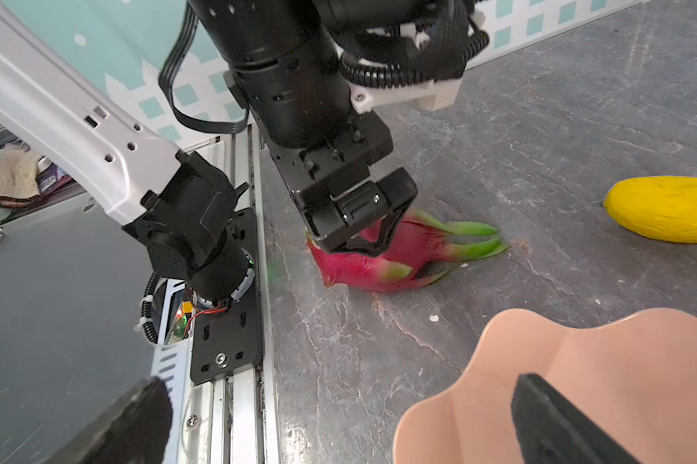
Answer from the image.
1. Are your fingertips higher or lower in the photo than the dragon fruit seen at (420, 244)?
Lower
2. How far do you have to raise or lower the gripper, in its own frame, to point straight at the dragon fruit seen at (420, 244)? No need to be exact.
10 cm down
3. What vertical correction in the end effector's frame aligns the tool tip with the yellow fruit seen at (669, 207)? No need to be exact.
5 cm down
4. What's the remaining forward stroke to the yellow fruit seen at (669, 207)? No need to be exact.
19 cm
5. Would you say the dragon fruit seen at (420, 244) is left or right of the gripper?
Right
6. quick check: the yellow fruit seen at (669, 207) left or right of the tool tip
Right
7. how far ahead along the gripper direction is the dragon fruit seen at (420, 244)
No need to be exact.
21 cm
